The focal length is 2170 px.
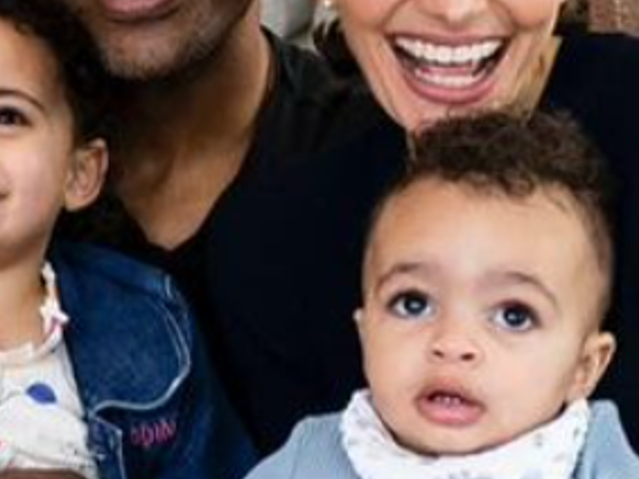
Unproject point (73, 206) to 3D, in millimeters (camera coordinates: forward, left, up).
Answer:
(1642, 187, 25)

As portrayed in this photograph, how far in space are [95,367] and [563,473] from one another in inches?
16.5

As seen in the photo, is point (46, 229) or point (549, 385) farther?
point (46, 229)

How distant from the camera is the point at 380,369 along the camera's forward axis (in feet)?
4.29

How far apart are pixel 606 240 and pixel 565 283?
0.06 metres

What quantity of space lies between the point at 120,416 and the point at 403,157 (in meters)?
0.28

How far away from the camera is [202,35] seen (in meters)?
1.81

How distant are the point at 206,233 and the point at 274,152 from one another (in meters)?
0.12

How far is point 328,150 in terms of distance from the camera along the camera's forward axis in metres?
1.53

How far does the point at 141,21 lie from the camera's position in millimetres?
1805

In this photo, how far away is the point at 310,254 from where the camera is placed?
1484 mm

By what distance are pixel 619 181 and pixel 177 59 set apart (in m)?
0.54

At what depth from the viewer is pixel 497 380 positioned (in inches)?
50.2

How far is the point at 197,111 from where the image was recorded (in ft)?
6.08

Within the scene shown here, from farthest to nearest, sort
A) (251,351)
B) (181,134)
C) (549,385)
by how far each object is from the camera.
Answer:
(181,134)
(251,351)
(549,385)

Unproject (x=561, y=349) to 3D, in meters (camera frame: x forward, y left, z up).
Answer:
(1.29, -0.14, -0.07)

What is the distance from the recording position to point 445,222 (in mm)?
1298

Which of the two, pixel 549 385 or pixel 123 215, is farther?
pixel 123 215

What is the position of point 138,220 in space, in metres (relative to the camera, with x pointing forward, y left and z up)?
(1.79, 0.15, 0.02)

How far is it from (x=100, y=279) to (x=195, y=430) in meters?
0.14

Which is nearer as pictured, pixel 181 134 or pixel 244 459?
pixel 244 459

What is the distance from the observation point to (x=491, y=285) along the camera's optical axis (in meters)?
1.29

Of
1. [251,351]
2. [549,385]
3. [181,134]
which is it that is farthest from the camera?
[181,134]
